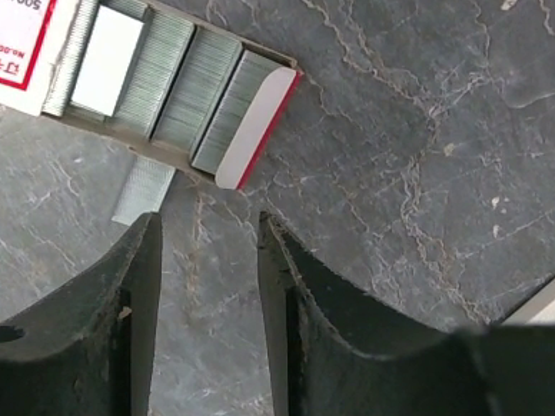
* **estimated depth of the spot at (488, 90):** 16.4 cm
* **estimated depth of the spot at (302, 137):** 16.3 cm
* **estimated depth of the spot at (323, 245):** 18.3 cm
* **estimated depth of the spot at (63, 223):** 16.7 cm
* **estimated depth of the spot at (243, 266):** 18.4 cm
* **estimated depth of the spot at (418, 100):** 16.3 cm
